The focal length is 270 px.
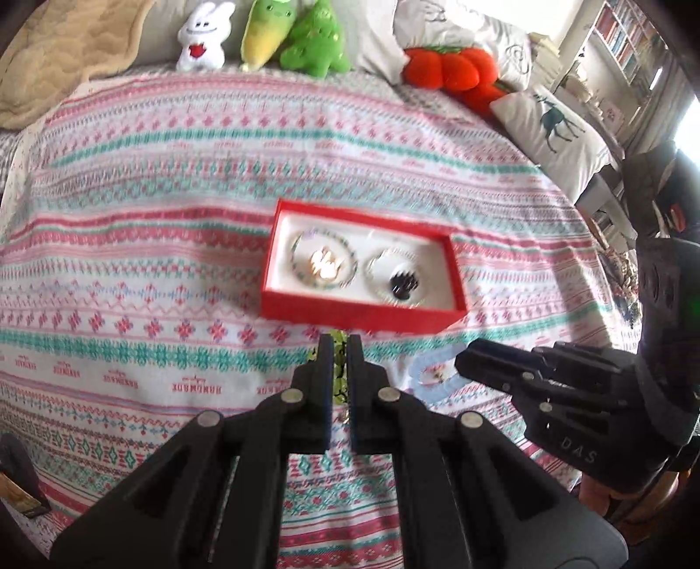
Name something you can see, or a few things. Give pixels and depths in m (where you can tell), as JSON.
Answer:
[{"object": "red box", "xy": [358, 314], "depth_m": 0.217}, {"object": "pale blue bead bracelet", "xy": [430, 378]}, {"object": "green bead bracelet", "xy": [337, 370]}]

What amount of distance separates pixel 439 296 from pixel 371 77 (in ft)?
2.21

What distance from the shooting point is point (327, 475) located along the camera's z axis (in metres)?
0.17

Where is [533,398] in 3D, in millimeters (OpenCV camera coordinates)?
(94, 58, 95)

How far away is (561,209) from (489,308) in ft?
1.17

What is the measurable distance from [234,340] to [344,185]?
0.21 meters

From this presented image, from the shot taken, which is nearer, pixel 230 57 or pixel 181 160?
pixel 181 160

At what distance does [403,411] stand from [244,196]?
26.7 cm

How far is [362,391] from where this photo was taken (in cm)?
8.2

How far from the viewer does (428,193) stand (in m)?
0.38

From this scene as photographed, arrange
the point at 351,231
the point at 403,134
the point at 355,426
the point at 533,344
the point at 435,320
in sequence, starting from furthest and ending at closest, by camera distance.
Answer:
the point at 403,134, the point at 533,344, the point at 351,231, the point at 435,320, the point at 355,426

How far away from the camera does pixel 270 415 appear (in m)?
0.07

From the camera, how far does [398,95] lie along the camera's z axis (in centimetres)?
64.3

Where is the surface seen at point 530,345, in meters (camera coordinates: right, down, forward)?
(0.260, 0.093, 0.289)

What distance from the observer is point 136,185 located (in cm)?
23.2

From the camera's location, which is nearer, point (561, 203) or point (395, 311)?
point (395, 311)

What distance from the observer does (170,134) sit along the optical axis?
0.29 metres

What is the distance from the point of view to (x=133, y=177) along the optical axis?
0.757ft
